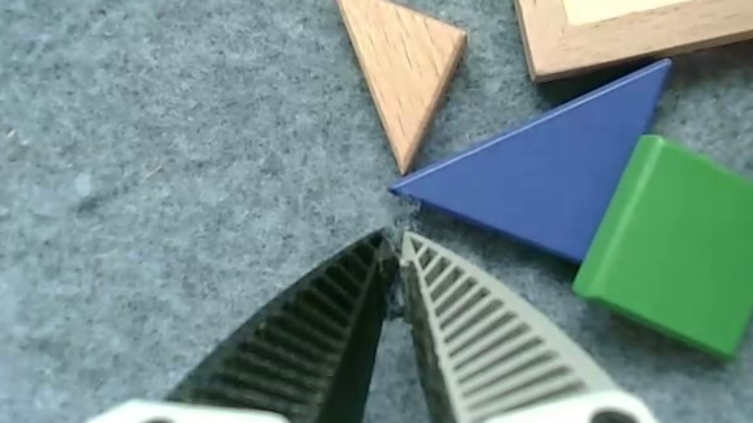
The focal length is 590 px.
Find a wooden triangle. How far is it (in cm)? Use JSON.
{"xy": [407, 72], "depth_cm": 13.2}
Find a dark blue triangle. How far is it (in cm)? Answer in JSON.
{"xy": [556, 171], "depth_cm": 12.6}
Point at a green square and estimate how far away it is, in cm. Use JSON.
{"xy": [680, 242], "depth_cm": 11.8}
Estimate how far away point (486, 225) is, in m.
0.13
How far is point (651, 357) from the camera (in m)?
0.13
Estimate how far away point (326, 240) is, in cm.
13.8
